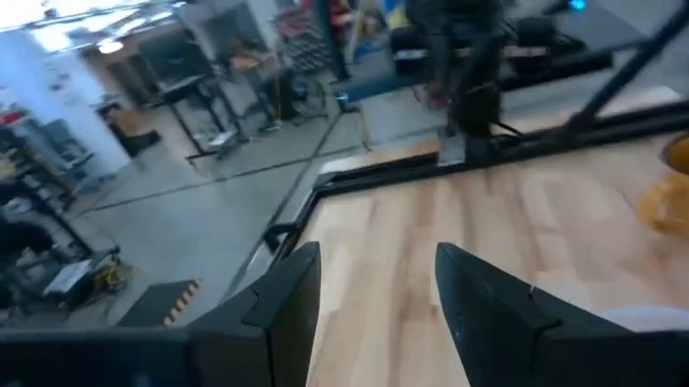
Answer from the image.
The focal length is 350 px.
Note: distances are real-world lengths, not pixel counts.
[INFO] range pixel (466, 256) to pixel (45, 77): 525.5 cm
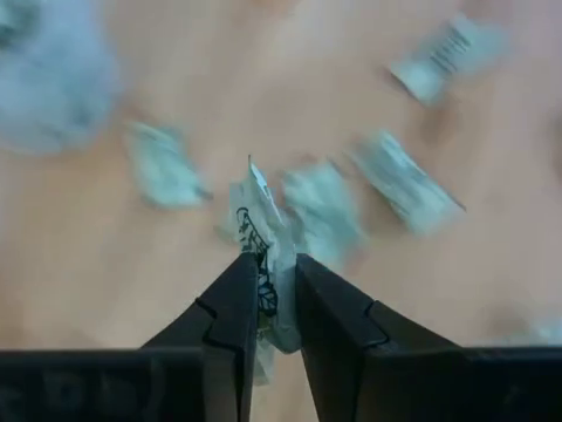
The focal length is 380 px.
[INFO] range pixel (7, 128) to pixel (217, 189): 10.5 cm
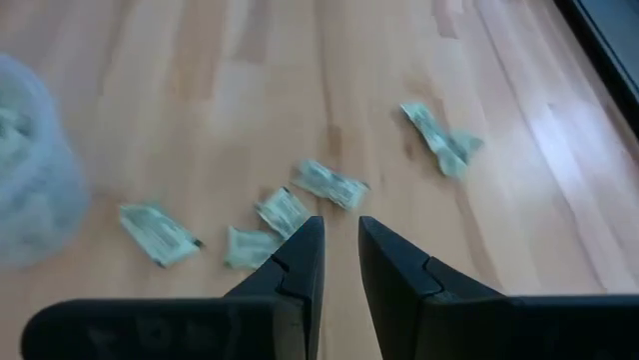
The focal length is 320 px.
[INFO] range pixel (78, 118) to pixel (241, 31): 16.4 cm
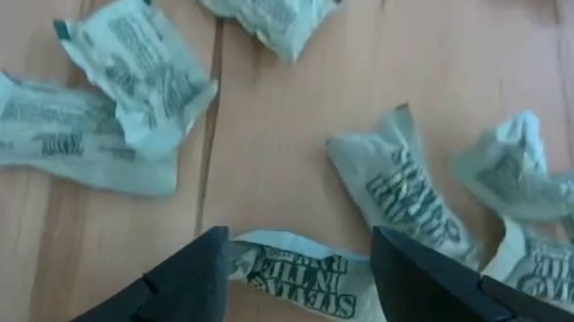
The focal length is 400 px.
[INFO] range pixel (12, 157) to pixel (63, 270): 3.5 cm
